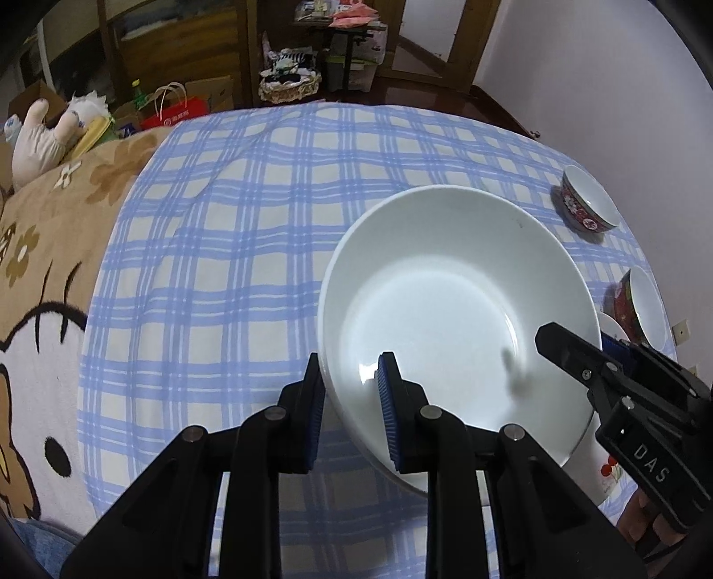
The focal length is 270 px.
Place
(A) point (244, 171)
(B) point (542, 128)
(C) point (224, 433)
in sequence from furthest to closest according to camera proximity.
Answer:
1. (B) point (542, 128)
2. (A) point (244, 171)
3. (C) point (224, 433)

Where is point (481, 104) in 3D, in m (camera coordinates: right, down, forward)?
(0.966, -1.395, 1.545)

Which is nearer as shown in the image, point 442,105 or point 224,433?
point 224,433

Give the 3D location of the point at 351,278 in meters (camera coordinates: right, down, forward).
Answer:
(0.000, -0.006, 0.133)

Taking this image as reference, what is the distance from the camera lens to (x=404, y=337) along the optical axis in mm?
152

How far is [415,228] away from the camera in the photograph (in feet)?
0.468

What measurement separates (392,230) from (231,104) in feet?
3.852

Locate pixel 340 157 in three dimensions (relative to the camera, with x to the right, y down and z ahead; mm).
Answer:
(-13, -145, 277)

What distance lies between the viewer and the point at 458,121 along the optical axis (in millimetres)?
354

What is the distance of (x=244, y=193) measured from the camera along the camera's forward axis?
240 millimetres

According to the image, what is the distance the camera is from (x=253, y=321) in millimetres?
189

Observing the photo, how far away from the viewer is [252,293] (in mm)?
199

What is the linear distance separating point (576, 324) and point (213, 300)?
0.247 meters

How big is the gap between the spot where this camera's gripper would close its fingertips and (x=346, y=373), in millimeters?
10

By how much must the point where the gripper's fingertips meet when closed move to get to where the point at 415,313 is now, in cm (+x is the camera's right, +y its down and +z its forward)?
(3.7, -2.1, 2.7)

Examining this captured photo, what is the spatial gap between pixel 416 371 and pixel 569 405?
3.65 inches

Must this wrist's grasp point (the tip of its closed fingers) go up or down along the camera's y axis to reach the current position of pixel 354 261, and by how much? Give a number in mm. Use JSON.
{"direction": "up", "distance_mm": 48}

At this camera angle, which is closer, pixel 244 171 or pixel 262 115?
pixel 244 171

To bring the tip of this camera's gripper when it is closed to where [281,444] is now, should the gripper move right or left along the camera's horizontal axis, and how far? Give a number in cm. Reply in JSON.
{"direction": "left", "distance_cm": 2.0}

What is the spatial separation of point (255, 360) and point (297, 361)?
0.030 metres

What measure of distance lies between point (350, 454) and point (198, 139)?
0.396 metres

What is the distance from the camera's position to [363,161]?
0.909 ft

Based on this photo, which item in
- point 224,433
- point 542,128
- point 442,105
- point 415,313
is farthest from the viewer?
point 442,105

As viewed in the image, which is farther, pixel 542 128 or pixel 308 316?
pixel 542 128

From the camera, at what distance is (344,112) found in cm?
30.8

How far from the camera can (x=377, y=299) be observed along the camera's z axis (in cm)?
15.5

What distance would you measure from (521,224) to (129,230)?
1.091 ft
